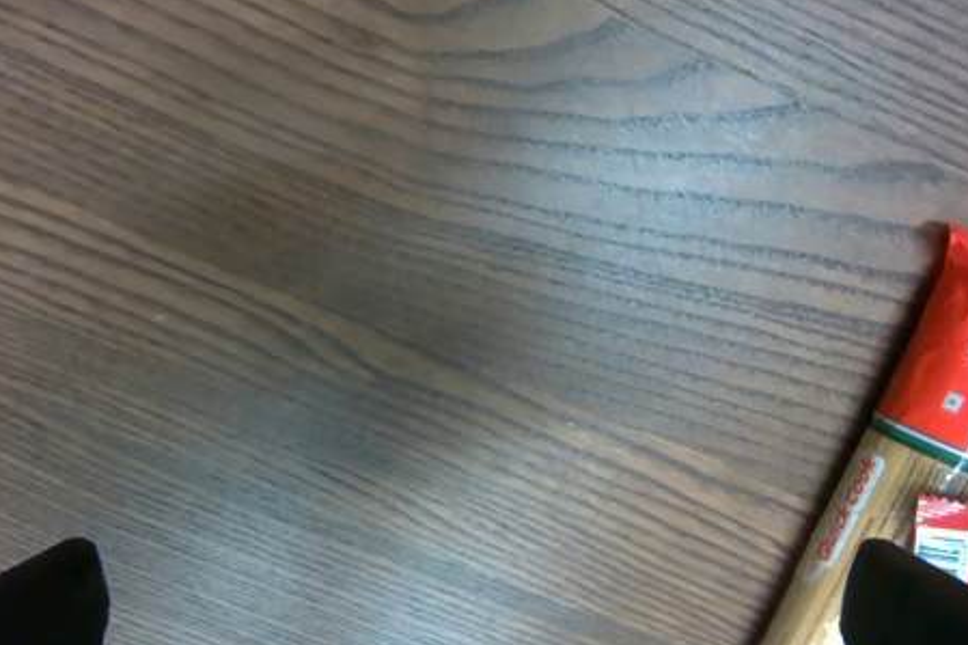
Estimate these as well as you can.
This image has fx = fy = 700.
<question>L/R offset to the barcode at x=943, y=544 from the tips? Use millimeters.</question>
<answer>148 mm to the right</answer>
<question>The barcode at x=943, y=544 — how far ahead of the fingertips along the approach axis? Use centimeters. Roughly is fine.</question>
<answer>9 cm</answer>
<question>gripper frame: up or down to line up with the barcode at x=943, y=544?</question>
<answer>down</answer>
